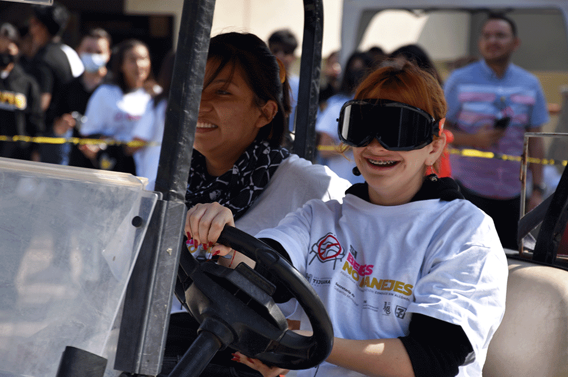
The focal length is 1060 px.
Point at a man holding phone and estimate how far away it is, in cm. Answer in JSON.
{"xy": [495, 125], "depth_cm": 470.1}
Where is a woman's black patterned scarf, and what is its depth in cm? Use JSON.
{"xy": [235, 179], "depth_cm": 287.7}
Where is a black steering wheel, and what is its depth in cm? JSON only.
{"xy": [251, 309], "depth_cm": 231.4}
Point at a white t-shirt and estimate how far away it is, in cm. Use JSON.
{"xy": [287, 197], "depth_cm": 287.0}
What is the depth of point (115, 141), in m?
5.159
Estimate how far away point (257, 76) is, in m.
2.965
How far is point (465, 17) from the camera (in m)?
5.568
